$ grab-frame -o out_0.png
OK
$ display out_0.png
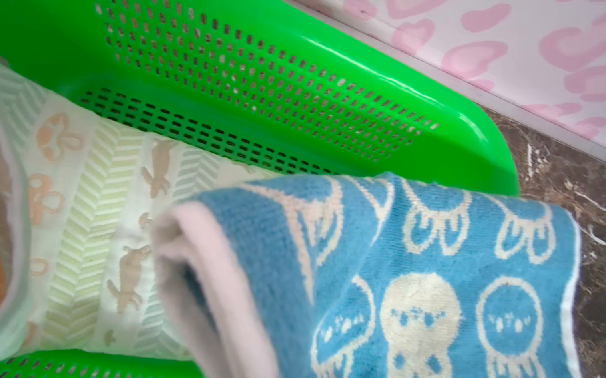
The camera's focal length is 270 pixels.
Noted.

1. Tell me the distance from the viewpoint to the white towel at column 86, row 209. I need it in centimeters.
16.2 centimetres
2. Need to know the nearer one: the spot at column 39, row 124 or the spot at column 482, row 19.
the spot at column 39, row 124
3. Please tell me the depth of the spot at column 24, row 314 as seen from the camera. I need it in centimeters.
12.6 centimetres
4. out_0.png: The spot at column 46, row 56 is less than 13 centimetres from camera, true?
no
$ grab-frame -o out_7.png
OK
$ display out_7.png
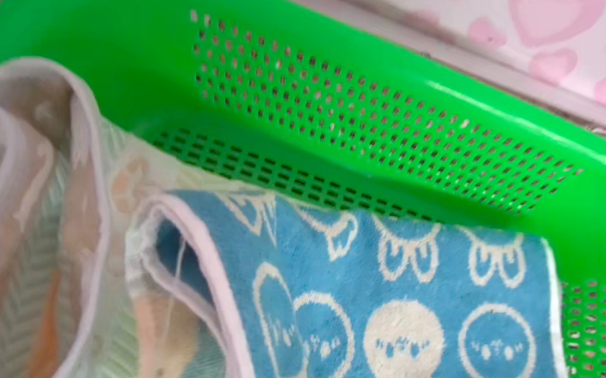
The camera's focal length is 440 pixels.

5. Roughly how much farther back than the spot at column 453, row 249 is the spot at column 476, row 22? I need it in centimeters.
9.0 centimetres
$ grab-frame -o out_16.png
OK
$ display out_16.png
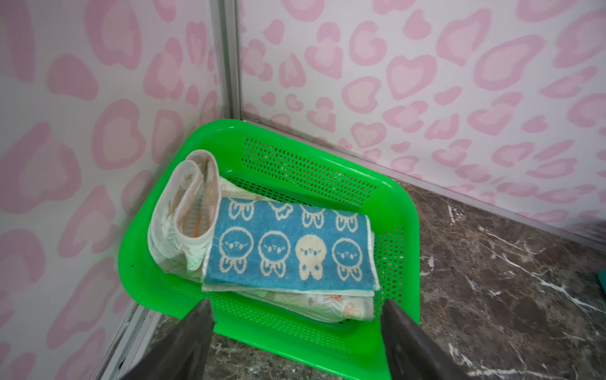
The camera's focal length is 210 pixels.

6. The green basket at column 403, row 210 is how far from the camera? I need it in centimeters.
34.6 centimetres
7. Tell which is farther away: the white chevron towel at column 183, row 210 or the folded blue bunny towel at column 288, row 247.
the folded blue bunny towel
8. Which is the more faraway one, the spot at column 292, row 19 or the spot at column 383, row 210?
the spot at column 383, row 210
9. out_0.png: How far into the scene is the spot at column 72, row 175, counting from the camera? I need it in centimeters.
15.8 centimetres
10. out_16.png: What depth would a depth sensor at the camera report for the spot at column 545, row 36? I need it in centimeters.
26.7 centimetres
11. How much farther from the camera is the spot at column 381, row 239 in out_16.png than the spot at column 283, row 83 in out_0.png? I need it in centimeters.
18.0 centimetres
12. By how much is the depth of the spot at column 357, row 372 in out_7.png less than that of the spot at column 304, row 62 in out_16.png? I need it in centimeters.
12.2 centimetres
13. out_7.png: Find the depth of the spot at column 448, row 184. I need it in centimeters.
29.8 centimetres
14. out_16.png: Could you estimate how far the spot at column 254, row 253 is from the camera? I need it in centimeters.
32.2 centimetres
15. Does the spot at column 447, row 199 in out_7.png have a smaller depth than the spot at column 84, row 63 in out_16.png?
no
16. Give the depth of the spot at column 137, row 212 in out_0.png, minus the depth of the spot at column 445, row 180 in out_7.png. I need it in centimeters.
-11.7 centimetres
